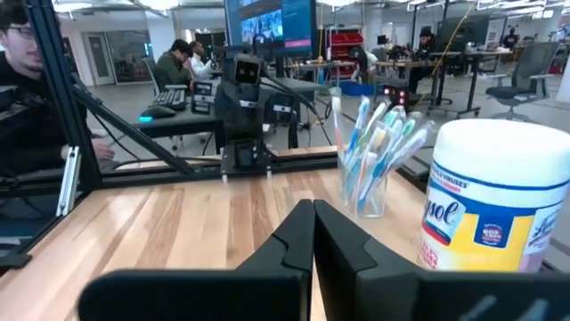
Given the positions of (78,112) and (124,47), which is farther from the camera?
(124,47)

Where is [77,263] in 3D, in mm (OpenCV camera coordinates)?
(-316, 154, 434)

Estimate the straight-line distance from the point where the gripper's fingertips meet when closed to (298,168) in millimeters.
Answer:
630

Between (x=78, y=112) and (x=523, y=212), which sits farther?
(x=78, y=112)

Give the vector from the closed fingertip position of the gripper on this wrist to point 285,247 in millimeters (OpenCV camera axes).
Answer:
(-11, 2, -41)

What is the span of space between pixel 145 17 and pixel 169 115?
4198 millimetres

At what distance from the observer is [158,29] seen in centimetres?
443.6

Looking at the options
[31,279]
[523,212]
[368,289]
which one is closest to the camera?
[368,289]

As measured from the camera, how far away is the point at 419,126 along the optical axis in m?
0.470

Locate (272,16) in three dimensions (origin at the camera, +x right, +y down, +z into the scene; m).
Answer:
(-0.050, -0.549, 1.090)

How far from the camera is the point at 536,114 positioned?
4.385m

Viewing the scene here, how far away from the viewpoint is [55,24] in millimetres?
558

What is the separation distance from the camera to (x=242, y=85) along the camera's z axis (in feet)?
1.702

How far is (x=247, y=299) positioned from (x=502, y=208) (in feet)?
0.914

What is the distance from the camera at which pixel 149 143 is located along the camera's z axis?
0.657 metres

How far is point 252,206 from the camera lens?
582mm

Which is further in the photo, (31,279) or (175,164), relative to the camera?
(175,164)

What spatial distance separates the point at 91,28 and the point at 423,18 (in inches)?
210.23

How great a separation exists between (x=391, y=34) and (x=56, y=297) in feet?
18.608

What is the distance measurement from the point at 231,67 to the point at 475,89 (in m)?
5.507

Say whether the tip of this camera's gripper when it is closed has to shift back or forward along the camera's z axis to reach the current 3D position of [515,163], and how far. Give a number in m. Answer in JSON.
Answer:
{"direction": "forward", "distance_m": 0.117}

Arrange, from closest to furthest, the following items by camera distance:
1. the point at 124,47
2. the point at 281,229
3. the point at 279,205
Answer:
the point at 281,229 → the point at 279,205 → the point at 124,47

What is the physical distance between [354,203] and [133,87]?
16.563ft

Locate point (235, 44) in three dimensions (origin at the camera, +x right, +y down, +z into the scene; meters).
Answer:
(-0.242, -0.571, 1.403)

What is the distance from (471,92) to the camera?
4543 mm

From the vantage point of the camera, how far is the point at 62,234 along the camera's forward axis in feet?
1.655

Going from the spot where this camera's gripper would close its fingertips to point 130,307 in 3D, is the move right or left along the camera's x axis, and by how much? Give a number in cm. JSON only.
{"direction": "left", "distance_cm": 3.0}
